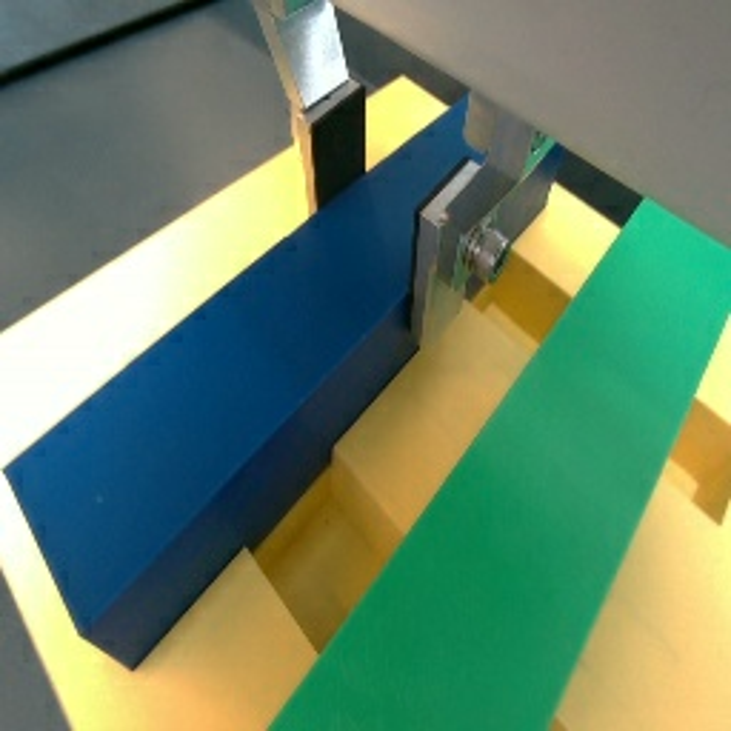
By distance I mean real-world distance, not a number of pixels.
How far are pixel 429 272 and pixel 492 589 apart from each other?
57 mm

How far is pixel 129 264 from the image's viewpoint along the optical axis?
164 millimetres

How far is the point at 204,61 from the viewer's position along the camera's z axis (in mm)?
338

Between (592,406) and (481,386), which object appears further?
(481,386)

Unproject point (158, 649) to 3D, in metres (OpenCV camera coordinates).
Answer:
(-0.048, 0.052, 0.107)

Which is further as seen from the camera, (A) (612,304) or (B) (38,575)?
(A) (612,304)

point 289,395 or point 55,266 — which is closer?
point 289,395

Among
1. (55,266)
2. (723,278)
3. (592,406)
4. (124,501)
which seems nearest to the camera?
(124,501)

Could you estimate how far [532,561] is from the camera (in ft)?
0.312

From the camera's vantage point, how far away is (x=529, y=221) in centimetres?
18.9

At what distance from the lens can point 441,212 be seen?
106mm

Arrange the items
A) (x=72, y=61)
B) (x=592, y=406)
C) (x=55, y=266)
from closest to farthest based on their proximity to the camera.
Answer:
(x=592, y=406), (x=55, y=266), (x=72, y=61)

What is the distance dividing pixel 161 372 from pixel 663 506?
0.147 m

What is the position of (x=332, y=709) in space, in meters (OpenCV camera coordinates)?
(-0.004, 0.047, 0.080)

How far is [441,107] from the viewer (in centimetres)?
23.0

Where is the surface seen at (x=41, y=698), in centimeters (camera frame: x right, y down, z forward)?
(-10.4, 8.2, 14.6)

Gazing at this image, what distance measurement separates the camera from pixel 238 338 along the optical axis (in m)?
0.114

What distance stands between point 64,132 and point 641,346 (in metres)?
0.331

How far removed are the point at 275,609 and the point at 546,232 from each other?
15.7 cm

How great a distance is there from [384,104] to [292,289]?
0.457ft

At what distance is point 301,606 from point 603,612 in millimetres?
86

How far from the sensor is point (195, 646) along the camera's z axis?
0.108 meters

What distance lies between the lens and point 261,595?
114 mm
